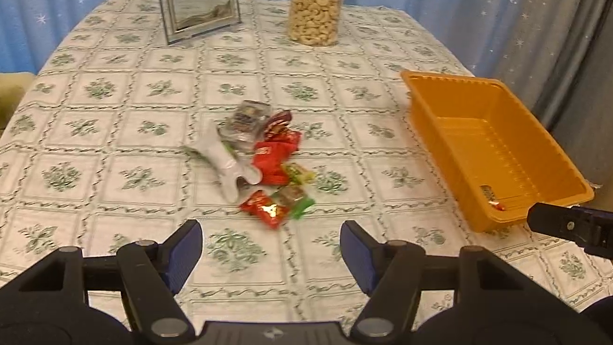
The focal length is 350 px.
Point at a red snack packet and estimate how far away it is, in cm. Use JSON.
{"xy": [259, 204], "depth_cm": 33.6}
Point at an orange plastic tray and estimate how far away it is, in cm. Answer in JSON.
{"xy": [491, 150], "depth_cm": 46.3}
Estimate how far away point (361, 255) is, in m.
0.107
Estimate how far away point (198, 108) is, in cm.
46.9
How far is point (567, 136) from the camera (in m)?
1.055
